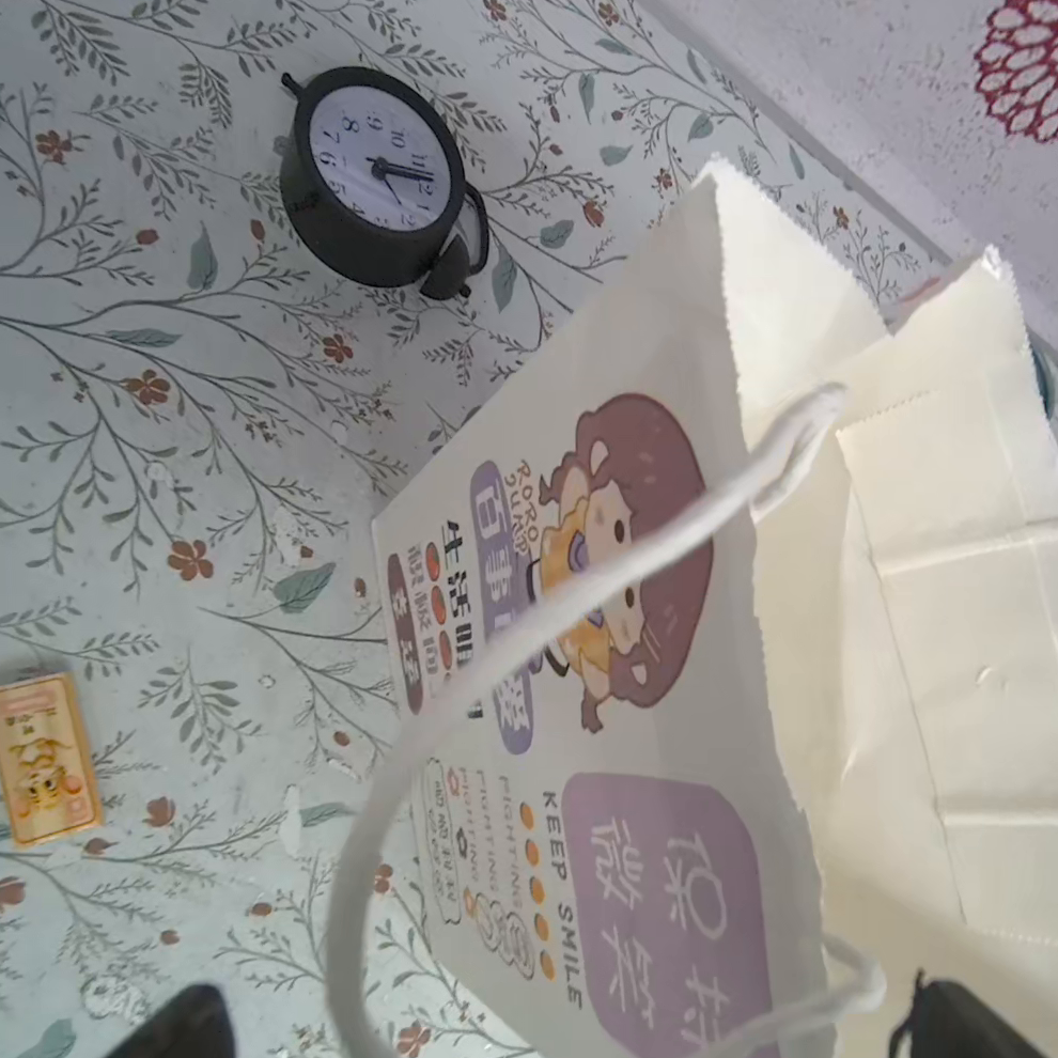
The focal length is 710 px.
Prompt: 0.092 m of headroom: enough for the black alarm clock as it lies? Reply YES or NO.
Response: YES.

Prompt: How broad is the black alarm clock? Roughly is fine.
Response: 0.09 m.

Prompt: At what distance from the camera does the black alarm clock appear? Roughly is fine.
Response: 0.36 m.

